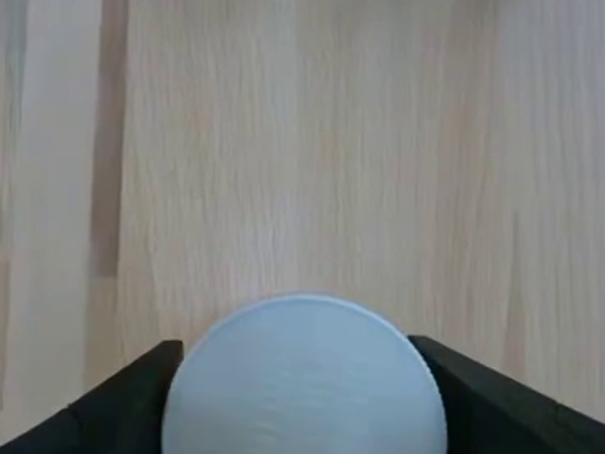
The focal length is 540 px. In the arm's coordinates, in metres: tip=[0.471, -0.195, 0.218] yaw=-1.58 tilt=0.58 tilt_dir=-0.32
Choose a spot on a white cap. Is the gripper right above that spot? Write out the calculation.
White cap: pixel (304, 415)
Going straight down, the gripper lands at: (293, 362)
Gap right in the image ≈ -0.007 m (measured parallel to the ground, though from here the point appears right of the landing spot)
Gap up in the image ≈ -0.008 m
Image right, in the arm's axes = (cos(yaw), sin(yaw)) = (cos(-1.58), sin(-1.58)) = (-0.009, -1.000)
Image up, in the arm's axes = (-sin(yaw), cos(yaw)) = (1.000, -0.009)
Move = gap right * image right + gap up * image up = -0.007 * (-0.009, -1.000) + (-0.008) * (1.000, -0.009) = (-0.008, 0.007) m
New position = tip + move = (0.471, -0.195) + (-0.008, 0.007) = (0.463, -0.188) m
Distance to move = sqrt((-0.008)^2 + 0.007^2) = 0.011 m
Lined up (within 0.02 m)? 0.011 < 0.02, so yes
